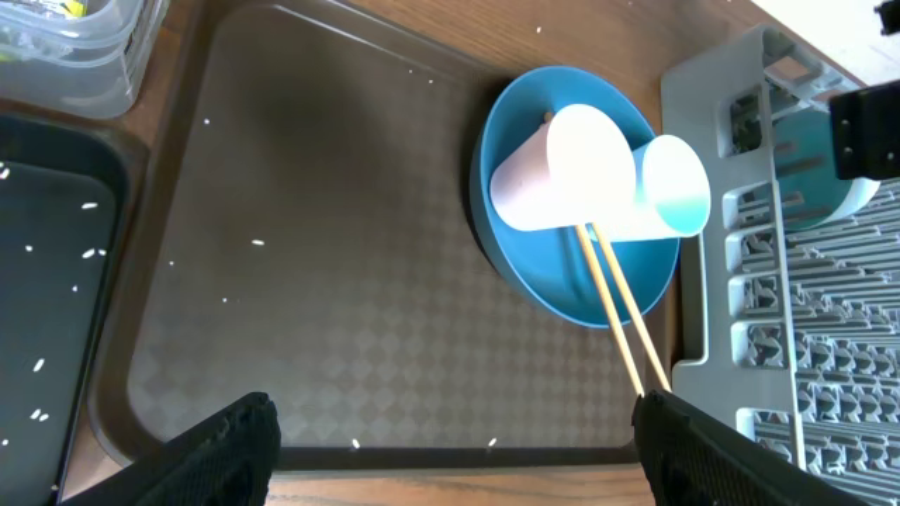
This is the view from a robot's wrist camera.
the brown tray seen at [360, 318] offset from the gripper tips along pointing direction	17.2 cm
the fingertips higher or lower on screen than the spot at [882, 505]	higher
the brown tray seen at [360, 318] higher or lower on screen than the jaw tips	higher
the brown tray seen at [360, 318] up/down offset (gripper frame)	down by 9.2 cm
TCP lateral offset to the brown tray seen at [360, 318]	left by 5.9 cm
